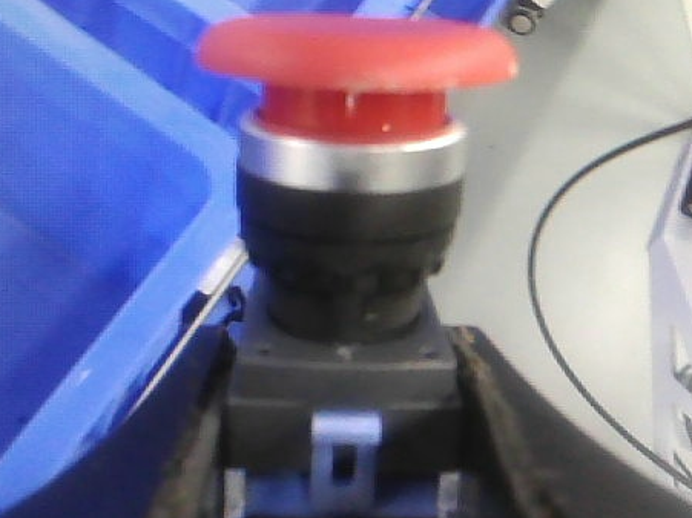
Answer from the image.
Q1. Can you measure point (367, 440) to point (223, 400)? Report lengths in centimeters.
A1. 2.0

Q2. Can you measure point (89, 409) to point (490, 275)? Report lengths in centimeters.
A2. 103.2

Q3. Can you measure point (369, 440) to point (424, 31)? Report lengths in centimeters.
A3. 5.3

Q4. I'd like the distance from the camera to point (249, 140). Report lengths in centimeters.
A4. 9.5

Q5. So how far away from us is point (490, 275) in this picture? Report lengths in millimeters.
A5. 1207

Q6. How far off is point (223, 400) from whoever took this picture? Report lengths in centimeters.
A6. 10.3

